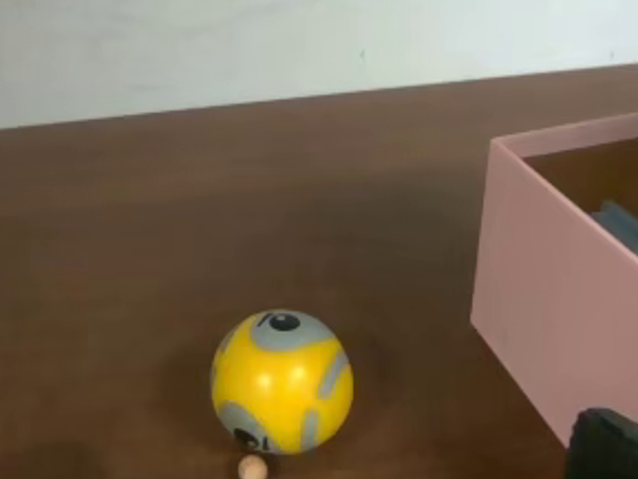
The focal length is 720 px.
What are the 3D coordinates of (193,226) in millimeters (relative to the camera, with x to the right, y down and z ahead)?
(-81, -9, 455)

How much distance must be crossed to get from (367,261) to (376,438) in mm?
127

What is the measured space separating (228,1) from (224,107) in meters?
0.09

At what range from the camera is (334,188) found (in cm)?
48.7

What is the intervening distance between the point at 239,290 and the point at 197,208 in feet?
0.31

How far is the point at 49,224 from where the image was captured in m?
0.46

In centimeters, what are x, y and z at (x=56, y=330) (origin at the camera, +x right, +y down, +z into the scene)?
(-14.0, 4.8, 37.2)

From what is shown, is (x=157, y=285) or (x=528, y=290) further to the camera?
(x=157, y=285)

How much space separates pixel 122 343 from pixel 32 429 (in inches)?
2.53

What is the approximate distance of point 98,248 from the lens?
0.43 metres

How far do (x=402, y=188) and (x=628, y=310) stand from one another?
0.24 meters

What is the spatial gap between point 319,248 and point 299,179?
0.281 feet

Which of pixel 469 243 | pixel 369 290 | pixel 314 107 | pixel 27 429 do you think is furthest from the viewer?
pixel 314 107

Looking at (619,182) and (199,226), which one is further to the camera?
(199,226)

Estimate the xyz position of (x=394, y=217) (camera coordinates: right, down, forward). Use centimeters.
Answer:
(4.5, -1.4, 45.6)

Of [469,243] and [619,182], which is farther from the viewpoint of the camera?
[469,243]

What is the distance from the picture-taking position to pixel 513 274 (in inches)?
12.31

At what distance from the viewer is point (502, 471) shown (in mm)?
299

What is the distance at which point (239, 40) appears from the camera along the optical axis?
1.920 ft

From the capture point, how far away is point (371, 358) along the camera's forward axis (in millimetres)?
353

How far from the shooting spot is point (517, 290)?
1.023ft

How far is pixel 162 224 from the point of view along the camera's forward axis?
1.503 ft

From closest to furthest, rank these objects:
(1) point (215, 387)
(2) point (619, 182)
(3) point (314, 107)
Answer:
(1) point (215, 387)
(2) point (619, 182)
(3) point (314, 107)
